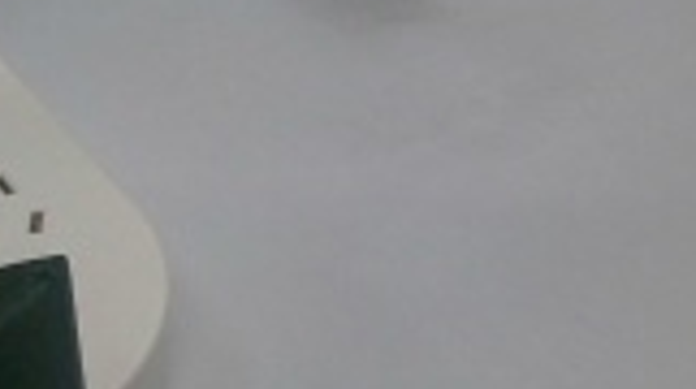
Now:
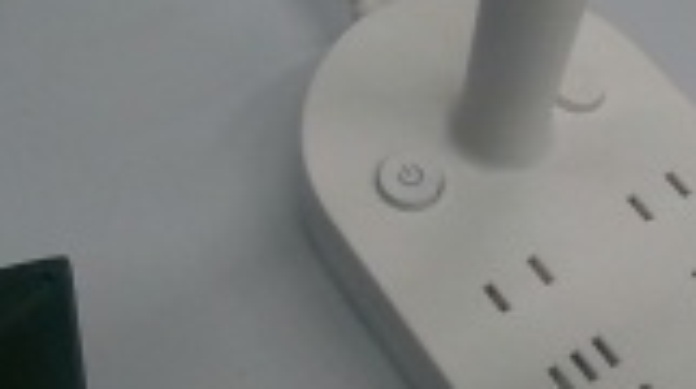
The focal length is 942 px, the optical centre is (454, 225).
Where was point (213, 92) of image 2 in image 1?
out of view
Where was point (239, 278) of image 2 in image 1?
out of view
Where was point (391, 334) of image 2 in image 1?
out of view
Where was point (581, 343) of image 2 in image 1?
out of view
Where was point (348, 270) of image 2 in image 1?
out of view
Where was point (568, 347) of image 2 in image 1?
out of view
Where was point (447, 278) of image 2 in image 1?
out of view
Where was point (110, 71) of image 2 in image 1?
out of view
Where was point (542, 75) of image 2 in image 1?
out of view
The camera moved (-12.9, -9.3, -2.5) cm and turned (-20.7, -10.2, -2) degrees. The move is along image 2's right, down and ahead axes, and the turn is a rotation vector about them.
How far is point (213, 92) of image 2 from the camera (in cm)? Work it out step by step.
Match in image 1: out of view, so can't triangulate
Depth ~ 26.9 cm
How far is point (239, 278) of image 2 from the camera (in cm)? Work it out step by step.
Match in image 1: out of view, so can't triangulate
Depth ~ 24.2 cm
